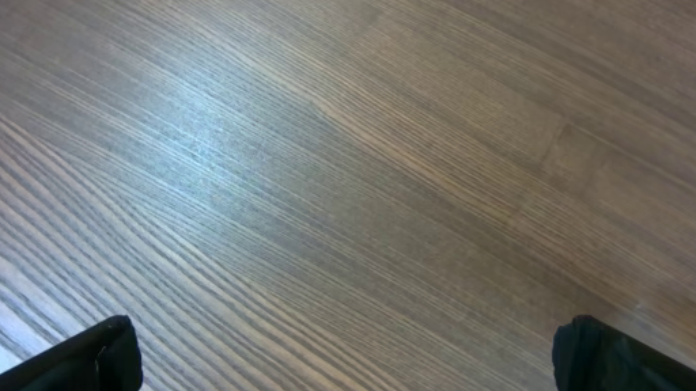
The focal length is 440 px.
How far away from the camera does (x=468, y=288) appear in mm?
296

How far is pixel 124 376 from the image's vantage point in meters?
0.092

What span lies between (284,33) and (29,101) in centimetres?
18.6

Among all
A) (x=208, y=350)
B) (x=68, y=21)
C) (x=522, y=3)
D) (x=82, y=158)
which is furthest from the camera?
(x=522, y=3)

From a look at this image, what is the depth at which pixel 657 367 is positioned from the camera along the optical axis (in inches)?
2.73

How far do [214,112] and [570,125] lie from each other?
263 millimetres

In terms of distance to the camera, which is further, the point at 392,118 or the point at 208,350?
the point at 392,118

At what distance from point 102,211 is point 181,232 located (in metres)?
0.055

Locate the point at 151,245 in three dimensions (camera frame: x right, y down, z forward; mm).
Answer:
(-129, 32, 291)

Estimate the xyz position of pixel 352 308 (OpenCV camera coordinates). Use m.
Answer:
(0.003, 0.074, 0.289)

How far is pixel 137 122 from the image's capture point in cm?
30.9

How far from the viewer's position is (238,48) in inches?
12.86

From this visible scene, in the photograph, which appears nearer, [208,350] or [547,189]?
[208,350]

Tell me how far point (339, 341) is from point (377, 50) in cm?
21.1

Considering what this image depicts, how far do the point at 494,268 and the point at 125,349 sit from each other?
254mm

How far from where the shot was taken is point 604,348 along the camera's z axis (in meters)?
0.083

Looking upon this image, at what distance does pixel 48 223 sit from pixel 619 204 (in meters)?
0.394

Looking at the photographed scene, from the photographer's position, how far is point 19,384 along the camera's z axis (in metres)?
0.066

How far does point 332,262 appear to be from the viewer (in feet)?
0.968

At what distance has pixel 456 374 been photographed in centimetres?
28.3

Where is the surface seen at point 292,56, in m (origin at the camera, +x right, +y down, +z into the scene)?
(-0.041, -0.104, 0.328)

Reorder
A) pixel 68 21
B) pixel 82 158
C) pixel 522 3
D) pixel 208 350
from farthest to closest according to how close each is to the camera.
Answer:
1. pixel 522 3
2. pixel 68 21
3. pixel 82 158
4. pixel 208 350

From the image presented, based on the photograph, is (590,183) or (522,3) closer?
(590,183)
